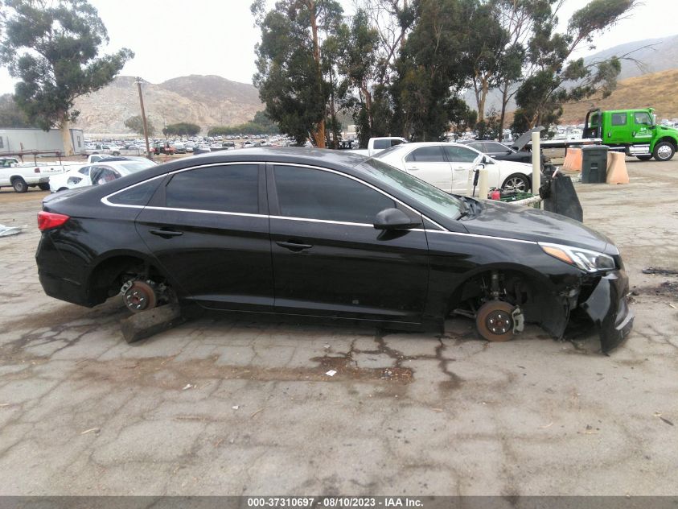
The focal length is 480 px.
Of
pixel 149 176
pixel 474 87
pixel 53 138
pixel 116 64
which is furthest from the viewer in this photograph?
pixel 53 138

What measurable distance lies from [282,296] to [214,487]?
1.70 meters

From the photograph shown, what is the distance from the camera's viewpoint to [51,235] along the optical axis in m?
4.19

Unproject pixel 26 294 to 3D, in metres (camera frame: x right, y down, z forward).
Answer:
(-3.74, 0.48, 5.69)

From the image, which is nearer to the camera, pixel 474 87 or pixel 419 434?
pixel 419 434

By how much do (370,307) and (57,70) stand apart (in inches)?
1977

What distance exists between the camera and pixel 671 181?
550 inches

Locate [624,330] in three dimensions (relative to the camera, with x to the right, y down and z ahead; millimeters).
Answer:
(2122, 565, 3535)

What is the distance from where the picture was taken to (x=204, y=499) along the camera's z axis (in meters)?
2.30

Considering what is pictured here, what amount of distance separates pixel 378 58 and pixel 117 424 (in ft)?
91.7

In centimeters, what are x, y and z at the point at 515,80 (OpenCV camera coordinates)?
(1024, -1007, 2752)

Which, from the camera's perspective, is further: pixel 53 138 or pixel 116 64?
pixel 53 138

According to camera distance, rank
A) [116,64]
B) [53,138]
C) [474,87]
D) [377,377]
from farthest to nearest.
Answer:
[53,138]
[116,64]
[474,87]
[377,377]

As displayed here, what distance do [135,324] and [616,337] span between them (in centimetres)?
378

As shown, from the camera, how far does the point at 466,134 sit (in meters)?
33.7

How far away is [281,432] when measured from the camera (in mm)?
2794

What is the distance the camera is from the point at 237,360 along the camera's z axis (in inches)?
146

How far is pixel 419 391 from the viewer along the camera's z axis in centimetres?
318

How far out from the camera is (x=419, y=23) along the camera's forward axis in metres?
26.4

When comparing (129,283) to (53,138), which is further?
(53,138)

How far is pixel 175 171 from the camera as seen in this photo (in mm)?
4110

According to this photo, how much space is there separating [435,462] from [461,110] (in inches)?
1113

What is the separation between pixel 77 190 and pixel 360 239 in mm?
2822
